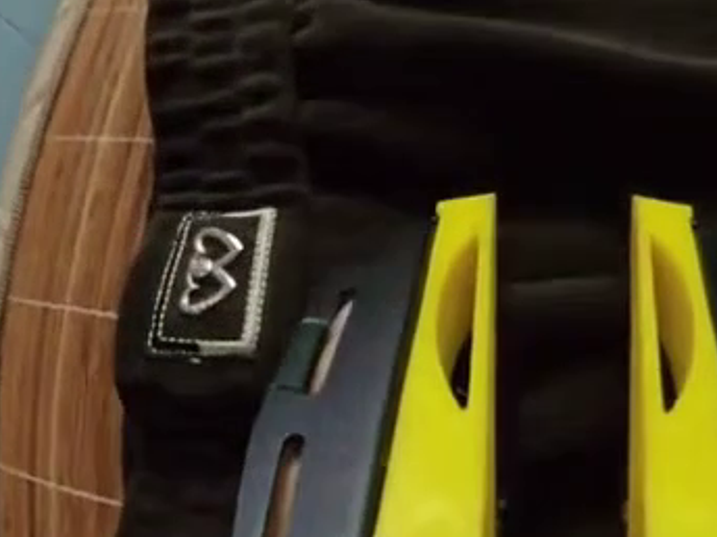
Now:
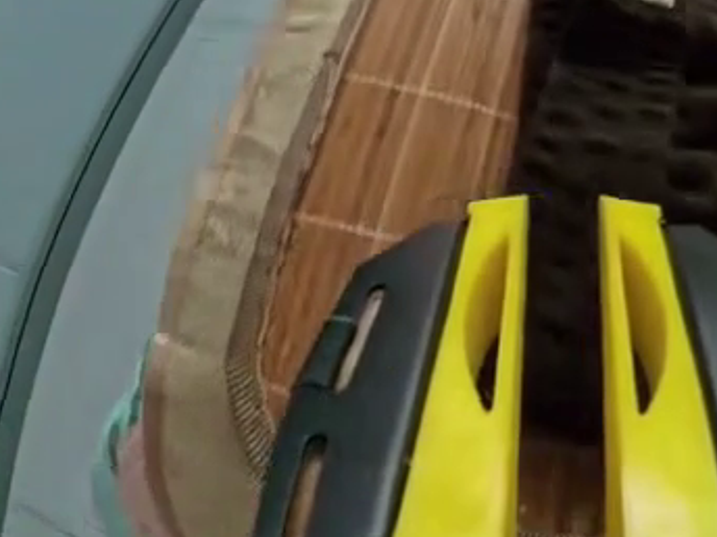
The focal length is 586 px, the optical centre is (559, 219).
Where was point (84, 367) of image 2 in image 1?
hidden
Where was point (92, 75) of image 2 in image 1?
hidden
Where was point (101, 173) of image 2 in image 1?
hidden
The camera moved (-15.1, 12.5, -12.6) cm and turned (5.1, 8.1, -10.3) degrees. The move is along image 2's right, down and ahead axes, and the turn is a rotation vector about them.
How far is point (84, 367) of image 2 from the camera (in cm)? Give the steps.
Match in image 1: hidden, so can't triangulate
Depth ≈ 67.2 cm
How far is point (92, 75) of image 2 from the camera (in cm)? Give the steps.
Match in image 1: hidden, so can't triangulate
Depth ≈ 69.8 cm
